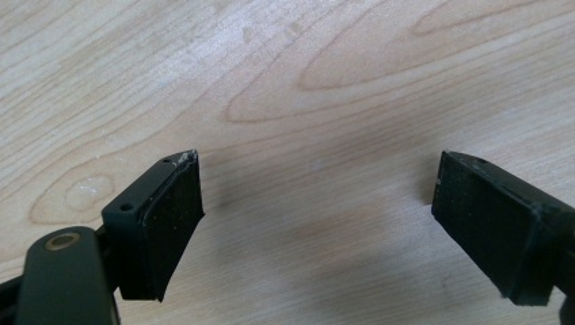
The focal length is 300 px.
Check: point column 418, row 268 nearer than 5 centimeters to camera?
nope
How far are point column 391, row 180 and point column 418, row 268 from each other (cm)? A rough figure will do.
4 centimeters
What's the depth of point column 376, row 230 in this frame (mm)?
110 millimeters
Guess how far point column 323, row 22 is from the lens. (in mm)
94 millimeters
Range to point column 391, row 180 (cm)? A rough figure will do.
10 centimeters
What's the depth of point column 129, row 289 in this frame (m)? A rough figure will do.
0.07 meters
